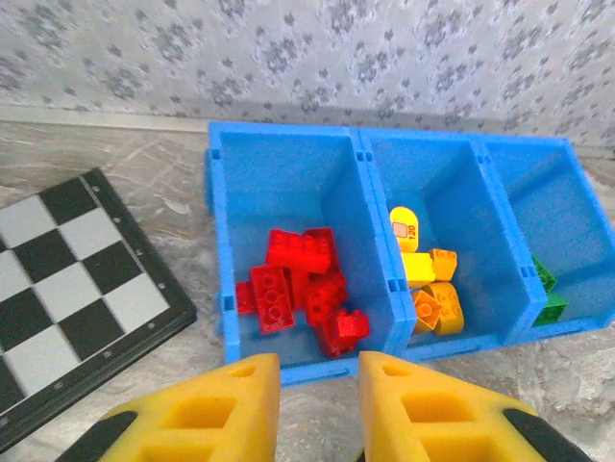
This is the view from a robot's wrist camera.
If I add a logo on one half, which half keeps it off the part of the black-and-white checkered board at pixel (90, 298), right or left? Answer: right
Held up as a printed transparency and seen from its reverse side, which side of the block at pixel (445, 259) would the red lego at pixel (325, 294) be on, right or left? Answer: right
